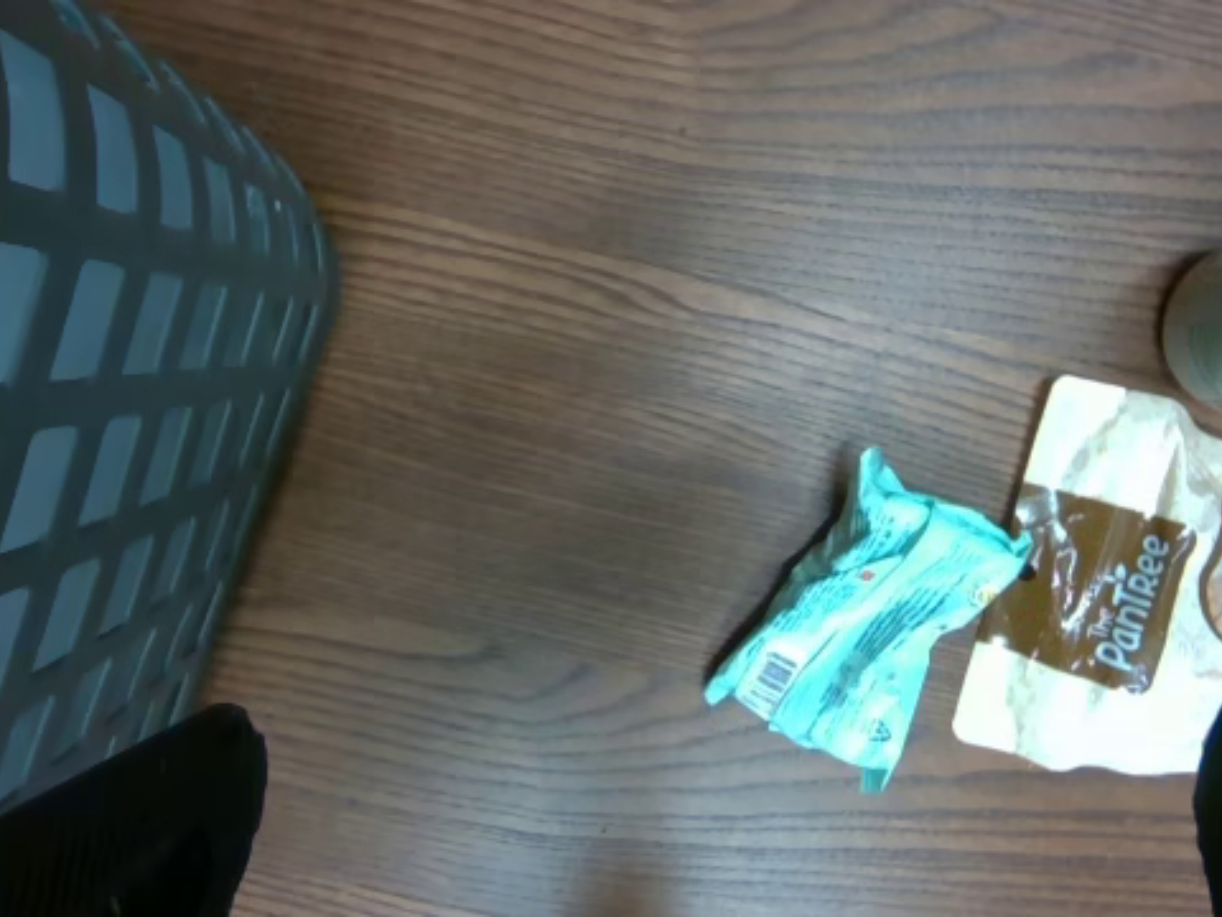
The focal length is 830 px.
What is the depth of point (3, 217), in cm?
13.3
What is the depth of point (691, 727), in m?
0.348
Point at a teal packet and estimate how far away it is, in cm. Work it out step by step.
Pixel: (912, 564)
Edge pixels: (793, 740), (942, 503)
Size in pixels = √((942 − 793)² + (740 − 503)²) = 280 px
Actual size ≈ 11.2 cm
Distance = focal length × actual size ÷ size in pixels = 830 × 11.2 ÷ 280 = 33.2 cm
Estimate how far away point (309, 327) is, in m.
0.282
